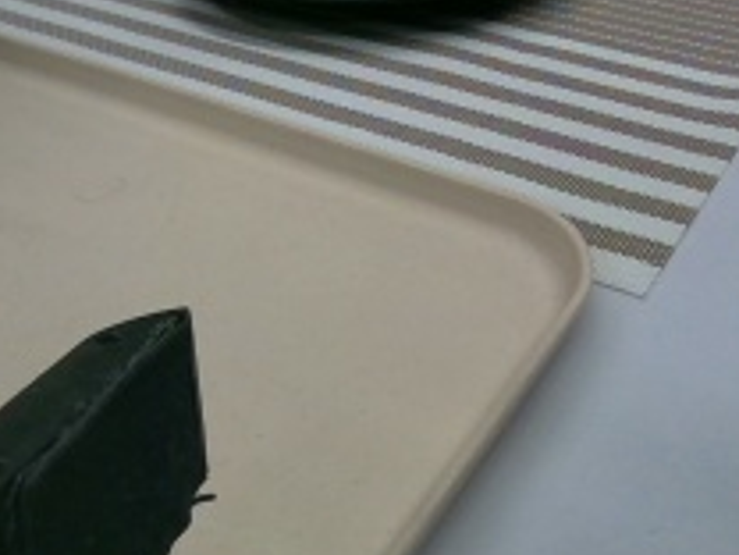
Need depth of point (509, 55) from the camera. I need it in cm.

About 32.2 centimeters

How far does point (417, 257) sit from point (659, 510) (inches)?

About 3.8 inches

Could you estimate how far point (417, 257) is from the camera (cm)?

About 21.6 centimeters

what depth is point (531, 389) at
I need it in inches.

About 7.0 inches

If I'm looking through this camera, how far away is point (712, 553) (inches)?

About 5.6 inches

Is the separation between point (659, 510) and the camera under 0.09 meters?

No

